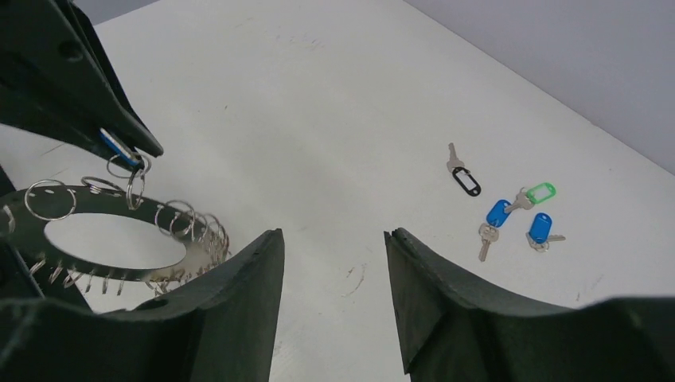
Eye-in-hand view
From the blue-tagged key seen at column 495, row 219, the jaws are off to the left as seen in the photo.
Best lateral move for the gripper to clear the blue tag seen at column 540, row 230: left.
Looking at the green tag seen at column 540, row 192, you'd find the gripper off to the left in this shot.
